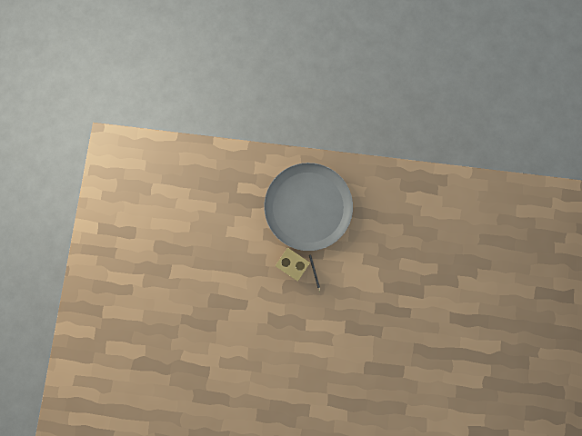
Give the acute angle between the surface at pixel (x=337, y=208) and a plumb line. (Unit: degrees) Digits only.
90

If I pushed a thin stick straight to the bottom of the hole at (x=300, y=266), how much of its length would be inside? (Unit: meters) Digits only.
0.017

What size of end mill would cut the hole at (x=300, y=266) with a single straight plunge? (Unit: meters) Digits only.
0.024

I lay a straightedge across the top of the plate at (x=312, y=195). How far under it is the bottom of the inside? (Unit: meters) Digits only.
0.021

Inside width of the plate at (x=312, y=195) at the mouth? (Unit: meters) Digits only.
0.246

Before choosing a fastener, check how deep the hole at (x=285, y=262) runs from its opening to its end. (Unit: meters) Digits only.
0.022

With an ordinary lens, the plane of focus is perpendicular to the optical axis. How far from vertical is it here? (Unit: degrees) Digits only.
85

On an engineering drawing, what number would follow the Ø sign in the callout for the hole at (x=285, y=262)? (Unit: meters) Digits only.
0.024

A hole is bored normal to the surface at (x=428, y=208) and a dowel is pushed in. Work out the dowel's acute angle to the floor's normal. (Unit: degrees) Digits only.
0

